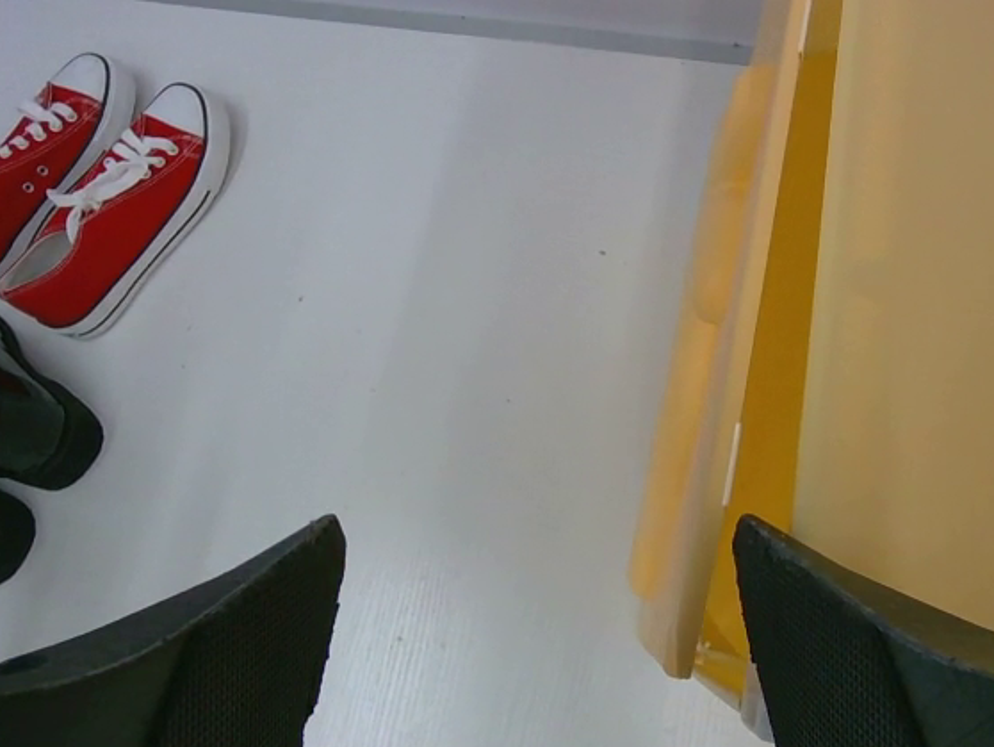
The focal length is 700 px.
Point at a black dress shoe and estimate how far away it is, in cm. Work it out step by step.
Position in the image: (6, 526)
Edge pixels: (6, 494), (6, 580)
Size in the image = 580 - 494 = 86 px
Real size ≈ 6.7 cm
Distance = focal length × real size / size in the image = 700 × 6.7 / 86 = 54.5 cm
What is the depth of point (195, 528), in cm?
54.1
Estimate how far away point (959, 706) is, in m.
0.067
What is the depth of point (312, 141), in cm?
63.3
